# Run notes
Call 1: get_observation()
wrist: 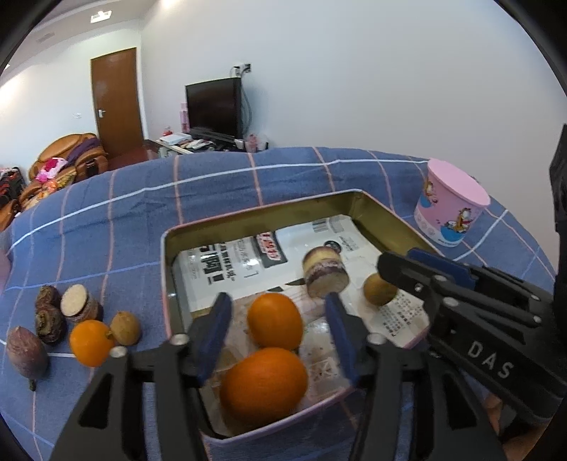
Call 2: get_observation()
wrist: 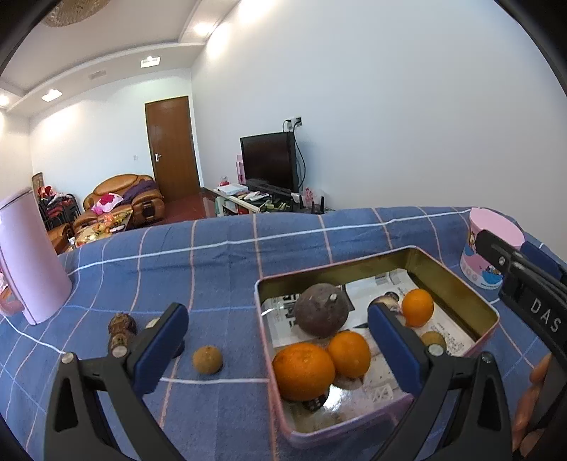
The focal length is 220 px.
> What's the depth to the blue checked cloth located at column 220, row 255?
about 0.273 m
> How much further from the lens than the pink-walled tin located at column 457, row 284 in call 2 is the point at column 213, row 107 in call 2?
about 2.472 m
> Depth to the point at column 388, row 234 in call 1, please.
about 0.200 m
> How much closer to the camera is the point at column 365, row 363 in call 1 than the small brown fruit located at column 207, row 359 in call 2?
0.088 m
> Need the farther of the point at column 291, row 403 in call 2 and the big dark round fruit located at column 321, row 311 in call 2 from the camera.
the big dark round fruit located at column 321, row 311 in call 2
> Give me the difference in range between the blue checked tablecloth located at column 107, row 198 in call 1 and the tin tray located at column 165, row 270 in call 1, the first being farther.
about 0.069 m
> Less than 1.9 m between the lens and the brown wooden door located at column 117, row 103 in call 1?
nope
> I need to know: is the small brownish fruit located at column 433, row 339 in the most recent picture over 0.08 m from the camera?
yep
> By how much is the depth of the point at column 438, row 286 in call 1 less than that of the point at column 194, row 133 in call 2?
3.584 m
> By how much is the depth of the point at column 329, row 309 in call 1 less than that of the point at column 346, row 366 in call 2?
0.032 m
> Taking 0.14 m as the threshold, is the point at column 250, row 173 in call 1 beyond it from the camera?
yep
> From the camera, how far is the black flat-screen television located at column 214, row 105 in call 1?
about 1.317 m
